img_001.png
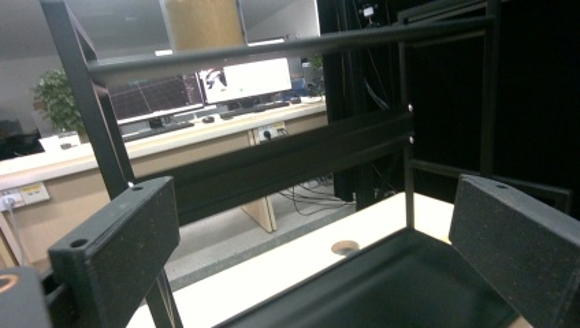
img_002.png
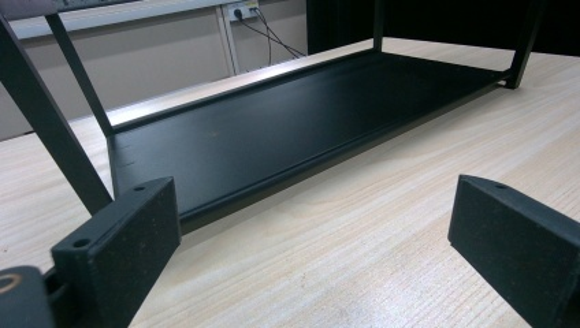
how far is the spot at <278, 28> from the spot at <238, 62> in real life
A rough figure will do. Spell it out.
twenty-eight centimetres
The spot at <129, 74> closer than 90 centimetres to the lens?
nope
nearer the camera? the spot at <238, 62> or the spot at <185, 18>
the spot at <185, 18>
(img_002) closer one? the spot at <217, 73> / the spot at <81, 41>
the spot at <81, 41>
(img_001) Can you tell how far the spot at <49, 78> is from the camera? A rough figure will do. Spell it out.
two hundred eighty-one centimetres
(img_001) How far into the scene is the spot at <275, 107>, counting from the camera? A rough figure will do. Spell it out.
one hundred eighty centimetres
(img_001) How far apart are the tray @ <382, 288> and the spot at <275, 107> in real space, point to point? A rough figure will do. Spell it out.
one hundred fifty-six centimetres
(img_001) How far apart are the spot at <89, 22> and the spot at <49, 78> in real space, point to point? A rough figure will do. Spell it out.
one hundred forty-eight centimetres
